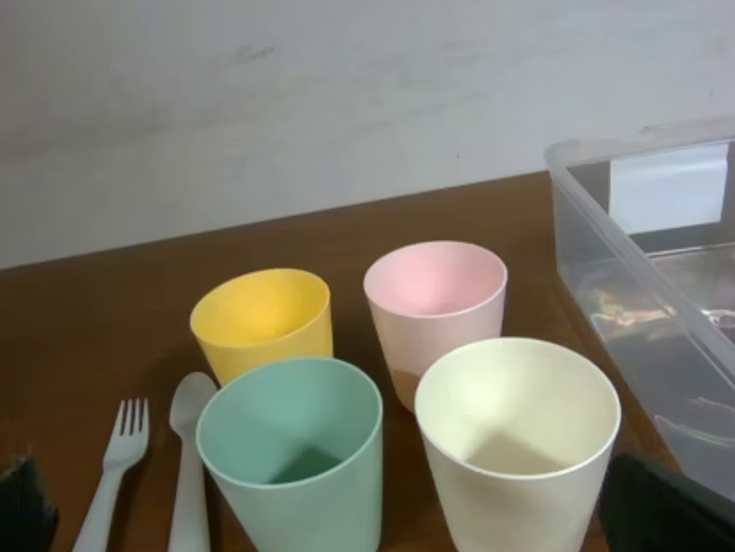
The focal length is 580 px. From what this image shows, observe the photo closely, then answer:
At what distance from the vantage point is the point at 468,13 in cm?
54.3

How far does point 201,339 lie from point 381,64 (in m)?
0.366

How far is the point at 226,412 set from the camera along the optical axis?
258mm

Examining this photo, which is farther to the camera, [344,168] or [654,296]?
[344,168]

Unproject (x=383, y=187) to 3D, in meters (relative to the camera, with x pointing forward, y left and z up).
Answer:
(0.620, -0.016, 0.094)

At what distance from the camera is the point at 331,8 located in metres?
0.528

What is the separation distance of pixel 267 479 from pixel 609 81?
0.512m

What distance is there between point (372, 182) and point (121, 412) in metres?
0.348

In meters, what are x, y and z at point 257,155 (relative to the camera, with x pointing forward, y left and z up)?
(0.588, 0.114, 0.123)

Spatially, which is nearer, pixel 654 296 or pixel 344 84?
pixel 654 296

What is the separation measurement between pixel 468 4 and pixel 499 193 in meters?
0.180

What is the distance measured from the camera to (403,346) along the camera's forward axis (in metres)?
0.307

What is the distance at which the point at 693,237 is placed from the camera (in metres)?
0.445

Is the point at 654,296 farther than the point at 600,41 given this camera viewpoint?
No

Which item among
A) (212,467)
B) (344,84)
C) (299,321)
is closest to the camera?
(212,467)

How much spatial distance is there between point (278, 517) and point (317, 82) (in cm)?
44.0

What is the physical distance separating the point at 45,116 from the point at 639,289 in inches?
21.34

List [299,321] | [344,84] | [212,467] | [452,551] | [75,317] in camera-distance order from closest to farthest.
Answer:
1. [212,467]
2. [452,551]
3. [299,321]
4. [75,317]
5. [344,84]

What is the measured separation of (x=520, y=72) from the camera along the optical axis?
22.62 inches

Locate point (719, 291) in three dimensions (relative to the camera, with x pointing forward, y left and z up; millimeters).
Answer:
(407, -240, -10)

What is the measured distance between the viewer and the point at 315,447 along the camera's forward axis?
294 millimetres

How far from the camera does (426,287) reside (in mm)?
355

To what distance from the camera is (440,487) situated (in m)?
0.237
